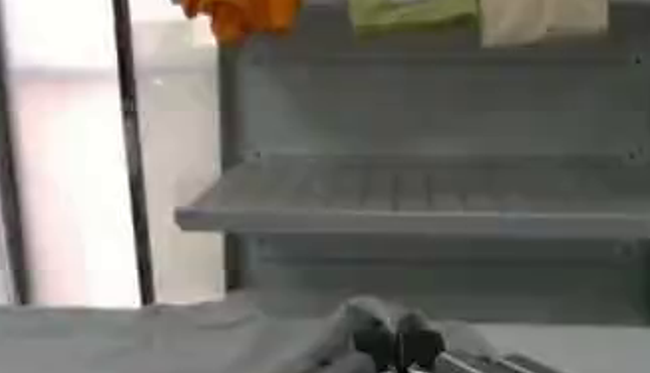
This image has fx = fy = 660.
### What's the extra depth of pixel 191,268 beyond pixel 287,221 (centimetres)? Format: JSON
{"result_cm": 43}

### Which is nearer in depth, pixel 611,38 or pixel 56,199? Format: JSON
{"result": "pixel 611,38"}

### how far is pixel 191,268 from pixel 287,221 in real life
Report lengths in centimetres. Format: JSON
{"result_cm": 51}

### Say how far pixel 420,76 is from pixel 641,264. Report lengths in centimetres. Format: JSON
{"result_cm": 61}

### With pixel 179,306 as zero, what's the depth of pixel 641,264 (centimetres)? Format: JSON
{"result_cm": 77}

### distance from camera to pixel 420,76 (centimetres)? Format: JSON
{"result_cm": 135}

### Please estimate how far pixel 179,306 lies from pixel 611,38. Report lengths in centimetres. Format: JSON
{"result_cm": 107}

